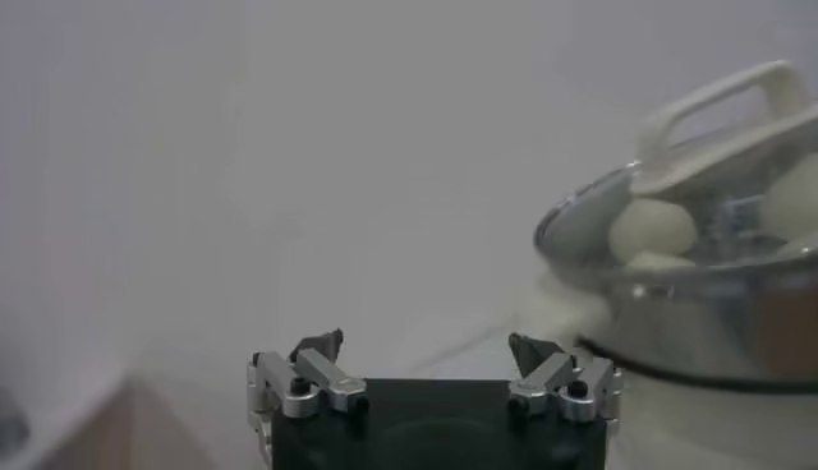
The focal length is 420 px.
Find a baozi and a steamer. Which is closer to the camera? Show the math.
Baozi: pixel (653, 229), depth ≈ 38.0 cm
Steamer: pixel (716, 313), depth ≈ 21.5 cm
Depths: 21.5 < 38.0
Answer: steamer
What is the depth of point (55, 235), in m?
0.609
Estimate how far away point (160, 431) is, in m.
0.676
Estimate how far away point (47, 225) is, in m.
0.605
